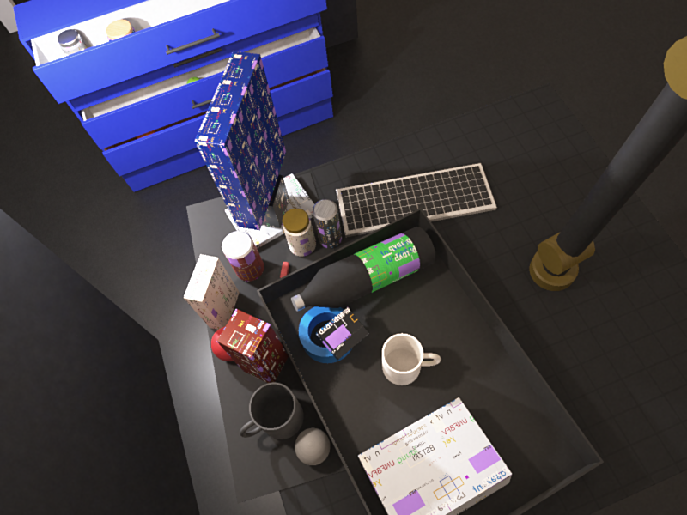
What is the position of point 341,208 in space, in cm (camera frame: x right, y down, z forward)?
(-0.5, -11.7, 127.5)

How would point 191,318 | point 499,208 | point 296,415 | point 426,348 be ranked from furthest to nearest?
point 191,318 → point 499,208 → point 426,348 → point 296,415

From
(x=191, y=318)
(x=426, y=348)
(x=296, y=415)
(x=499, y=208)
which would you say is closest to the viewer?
(x=296, y=415)

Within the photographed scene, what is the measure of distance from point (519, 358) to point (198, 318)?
1194 mm

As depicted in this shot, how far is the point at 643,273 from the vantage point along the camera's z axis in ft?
3.818

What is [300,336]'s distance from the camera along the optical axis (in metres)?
1.098

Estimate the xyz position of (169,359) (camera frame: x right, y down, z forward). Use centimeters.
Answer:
(-59.2, 34.7, 183.1)

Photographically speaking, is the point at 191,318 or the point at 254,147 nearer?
the point at 254,147

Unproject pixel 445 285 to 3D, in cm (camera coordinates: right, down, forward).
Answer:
(22.3, 6.1, 117.8)

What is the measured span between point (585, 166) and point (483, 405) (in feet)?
2.111

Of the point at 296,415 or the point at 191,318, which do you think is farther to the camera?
the point at 191,318

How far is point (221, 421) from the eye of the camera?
172.4cm

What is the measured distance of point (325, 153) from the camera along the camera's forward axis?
7.146 ft

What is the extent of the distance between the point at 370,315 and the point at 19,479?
2.245ft

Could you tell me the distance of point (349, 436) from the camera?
104.9 cm

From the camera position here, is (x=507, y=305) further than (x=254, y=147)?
Yes

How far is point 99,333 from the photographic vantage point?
53.74 inches

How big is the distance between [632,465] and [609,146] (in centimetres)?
146.2

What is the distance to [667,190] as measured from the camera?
6.531 feet

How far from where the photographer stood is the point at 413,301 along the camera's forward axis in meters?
1.166

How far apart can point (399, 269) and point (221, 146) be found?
43.5 cm

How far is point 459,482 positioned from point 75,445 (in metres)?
0.727

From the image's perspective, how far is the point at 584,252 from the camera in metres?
1.058
